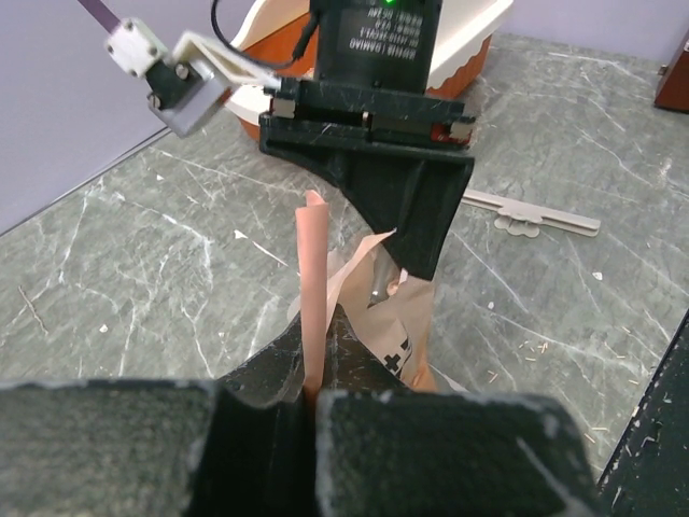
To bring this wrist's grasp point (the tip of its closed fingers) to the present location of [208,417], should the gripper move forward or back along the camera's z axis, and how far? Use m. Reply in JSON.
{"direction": "back", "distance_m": 0.114}

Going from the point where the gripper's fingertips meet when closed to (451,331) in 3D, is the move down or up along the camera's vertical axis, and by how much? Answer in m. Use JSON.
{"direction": "down", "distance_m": 0.046}

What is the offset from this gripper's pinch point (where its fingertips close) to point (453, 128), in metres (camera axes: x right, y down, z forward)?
(0.055, -0.076, 0.037)

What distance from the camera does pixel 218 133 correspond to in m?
0.664

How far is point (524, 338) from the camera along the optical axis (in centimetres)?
36.8

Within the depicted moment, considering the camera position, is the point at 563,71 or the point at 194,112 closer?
the point at 194,112

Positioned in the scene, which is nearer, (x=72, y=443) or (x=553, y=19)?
(x=72, y=443)

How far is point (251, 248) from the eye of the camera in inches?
19.32

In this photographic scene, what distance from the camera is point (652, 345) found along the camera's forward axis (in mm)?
347

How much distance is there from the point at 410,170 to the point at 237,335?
10.92 inches

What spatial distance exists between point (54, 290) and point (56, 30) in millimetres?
344

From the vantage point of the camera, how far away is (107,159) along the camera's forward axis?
26.63 inches

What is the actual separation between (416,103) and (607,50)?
699 millimetres

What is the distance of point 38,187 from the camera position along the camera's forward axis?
62.1 cm

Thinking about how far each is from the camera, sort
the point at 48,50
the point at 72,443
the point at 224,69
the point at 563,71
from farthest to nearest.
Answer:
1. the point at 563,71
2. the point at 48,50
3. the point at 224,69
4. the point at 72,443

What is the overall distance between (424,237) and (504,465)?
0.661 ft

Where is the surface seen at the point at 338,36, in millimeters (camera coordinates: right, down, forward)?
(-2, -97, 181)

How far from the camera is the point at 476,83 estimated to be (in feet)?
2.115

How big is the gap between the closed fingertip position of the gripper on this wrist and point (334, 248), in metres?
0.323

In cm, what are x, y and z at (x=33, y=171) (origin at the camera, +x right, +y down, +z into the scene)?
(-45.0, -13.0, 60.7)

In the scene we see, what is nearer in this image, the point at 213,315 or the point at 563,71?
the point at 213,315

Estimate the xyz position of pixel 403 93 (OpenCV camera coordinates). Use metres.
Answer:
(0.026, -0.071, 0.179)

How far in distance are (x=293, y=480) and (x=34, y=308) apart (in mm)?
544

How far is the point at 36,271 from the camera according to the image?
1.714 feet

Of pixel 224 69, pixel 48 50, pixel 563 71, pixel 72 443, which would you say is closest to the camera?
pixel 72 443

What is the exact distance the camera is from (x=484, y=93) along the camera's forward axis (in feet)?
2.047

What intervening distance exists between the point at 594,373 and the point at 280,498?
0.352 meters
